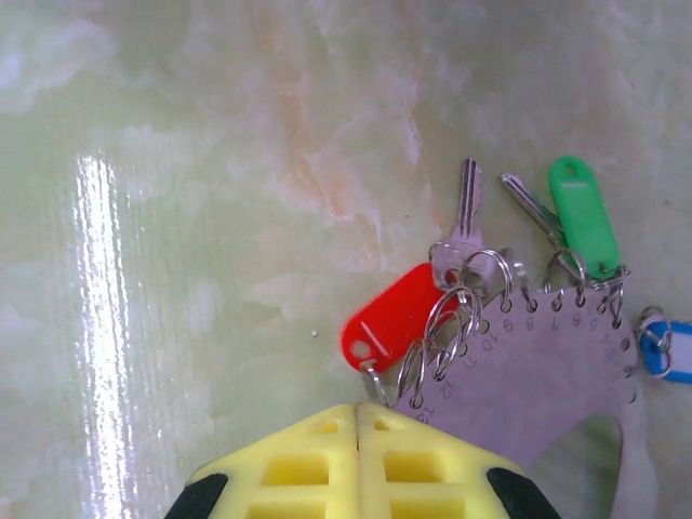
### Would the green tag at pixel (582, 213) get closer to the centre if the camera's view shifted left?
no

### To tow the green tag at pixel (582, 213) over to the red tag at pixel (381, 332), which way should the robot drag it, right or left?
left

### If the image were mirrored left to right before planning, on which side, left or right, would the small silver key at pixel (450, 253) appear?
left

